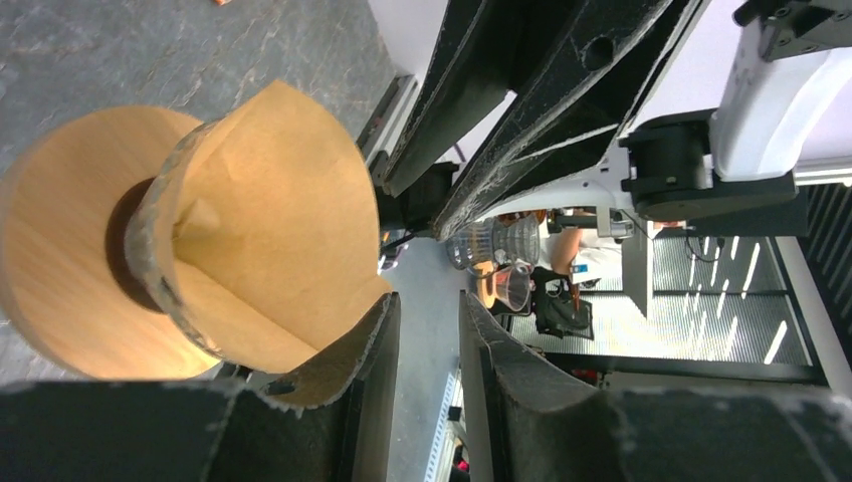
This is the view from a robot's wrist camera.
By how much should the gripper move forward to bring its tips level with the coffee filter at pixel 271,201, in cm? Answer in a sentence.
Measured along the approach axis, the fingertips are short of the coffee filter at pixel 271,201 by 6.2 cm.
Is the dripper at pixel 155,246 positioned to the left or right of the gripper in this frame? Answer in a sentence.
The dripper at pixel 155,246 lies to the gripper's left.
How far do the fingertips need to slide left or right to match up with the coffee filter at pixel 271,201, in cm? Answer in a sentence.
The arm's lateral step to align the jaws with the coffee filter at pixel 271,201 is 7.3 cm to the left.
